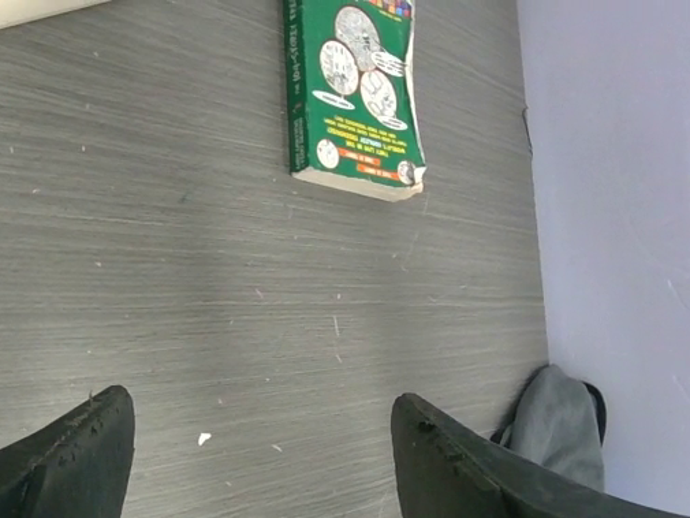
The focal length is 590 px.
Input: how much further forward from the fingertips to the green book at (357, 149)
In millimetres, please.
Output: about 340 mm
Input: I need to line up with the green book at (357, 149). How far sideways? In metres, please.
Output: 0.073 m right
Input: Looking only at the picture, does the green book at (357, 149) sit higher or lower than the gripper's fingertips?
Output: higher
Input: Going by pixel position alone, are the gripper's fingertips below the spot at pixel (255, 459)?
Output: no
